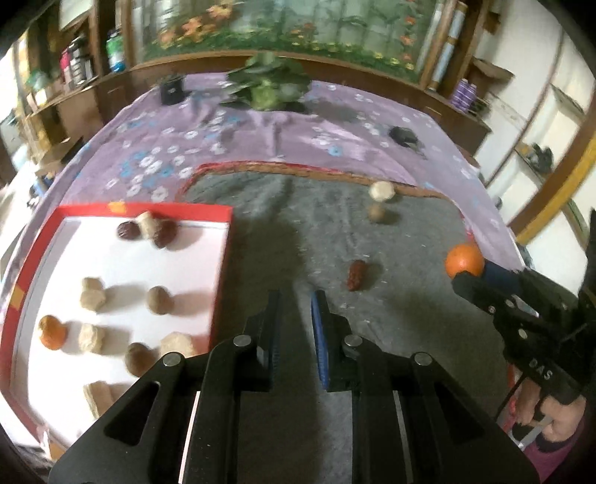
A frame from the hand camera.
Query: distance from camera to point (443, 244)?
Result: 25.0 centimetres
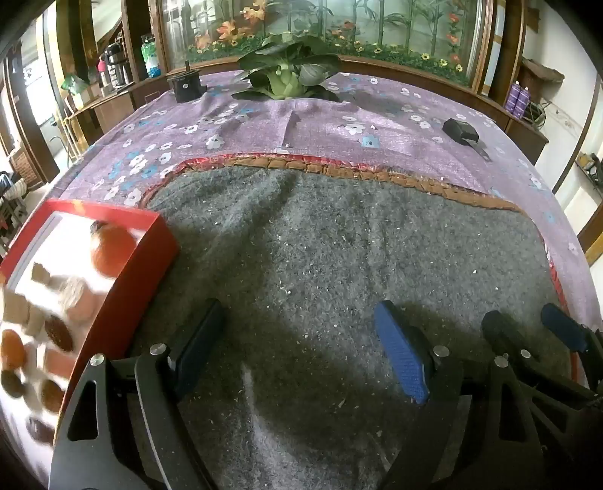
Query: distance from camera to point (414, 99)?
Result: 37.4 centimetres
